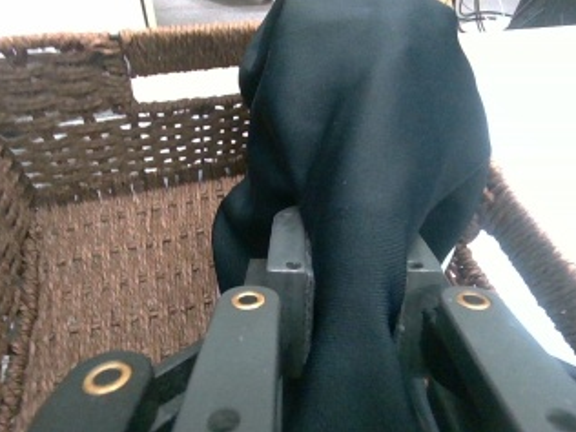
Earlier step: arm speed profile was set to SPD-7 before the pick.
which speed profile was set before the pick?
SPD-7

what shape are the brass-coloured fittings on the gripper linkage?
They're round rings with a hole in the middle.

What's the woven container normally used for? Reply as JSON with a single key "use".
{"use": "storing or carrying household items such as laundry"}

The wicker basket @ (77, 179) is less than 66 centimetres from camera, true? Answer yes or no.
yes

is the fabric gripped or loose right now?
gripped between the jaws

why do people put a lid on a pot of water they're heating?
so it boils faster

